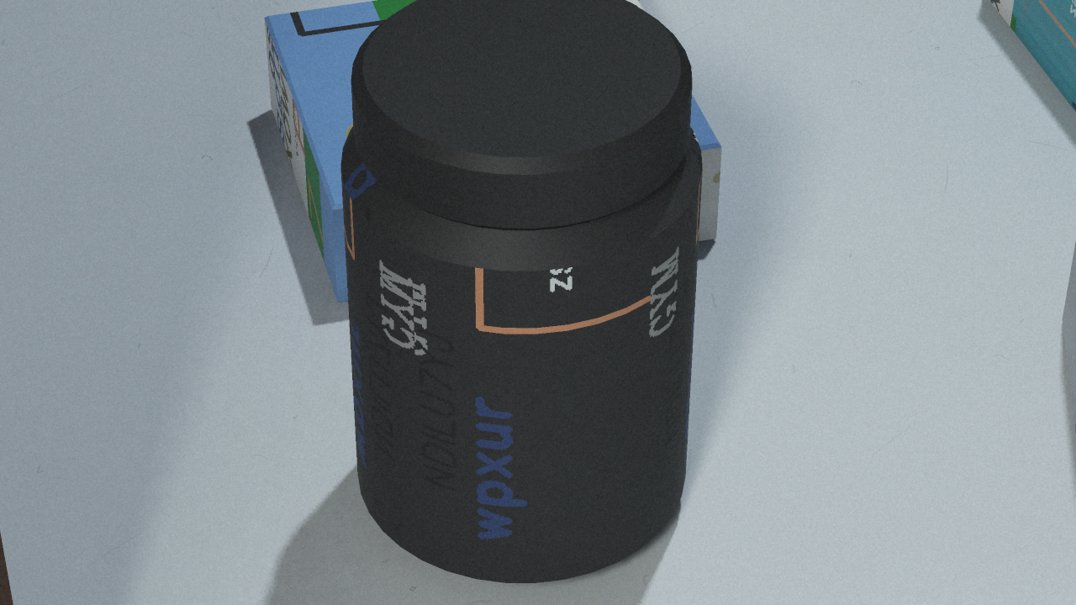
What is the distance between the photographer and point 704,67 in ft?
2.02

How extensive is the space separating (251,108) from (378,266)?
0.553 feet

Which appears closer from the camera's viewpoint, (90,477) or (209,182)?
(90,477)

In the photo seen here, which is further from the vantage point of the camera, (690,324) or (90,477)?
(90,477)

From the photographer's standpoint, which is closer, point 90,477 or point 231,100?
point 90,477

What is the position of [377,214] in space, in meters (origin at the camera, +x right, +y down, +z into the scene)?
(-0.027, -0.015, 0.438)

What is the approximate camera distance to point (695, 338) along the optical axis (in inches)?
21.19

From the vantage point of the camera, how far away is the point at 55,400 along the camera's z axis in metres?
0.52

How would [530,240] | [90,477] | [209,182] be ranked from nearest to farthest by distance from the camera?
[530,240] < [90,477] < [209,182]

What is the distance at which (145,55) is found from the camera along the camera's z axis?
0.62 metres

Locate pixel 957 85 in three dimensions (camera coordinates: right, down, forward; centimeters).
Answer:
(9.9, -5.1, 61.0)

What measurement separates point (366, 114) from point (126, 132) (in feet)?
0.58

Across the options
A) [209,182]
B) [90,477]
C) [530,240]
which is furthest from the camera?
[209,182]

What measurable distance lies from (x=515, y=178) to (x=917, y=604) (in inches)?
4.80

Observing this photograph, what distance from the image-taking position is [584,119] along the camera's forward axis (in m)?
0.43

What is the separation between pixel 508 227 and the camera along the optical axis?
425 millimetres

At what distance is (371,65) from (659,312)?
65 millimetres

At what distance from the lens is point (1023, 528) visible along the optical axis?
49.5 cm

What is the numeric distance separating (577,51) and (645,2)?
19.8 centimetres

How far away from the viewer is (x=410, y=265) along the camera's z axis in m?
0.43

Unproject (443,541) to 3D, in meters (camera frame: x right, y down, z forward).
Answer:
(-0.017, 0.044, 0.472)

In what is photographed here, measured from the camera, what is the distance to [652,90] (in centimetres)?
43.4

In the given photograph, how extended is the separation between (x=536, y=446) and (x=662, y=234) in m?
0.04
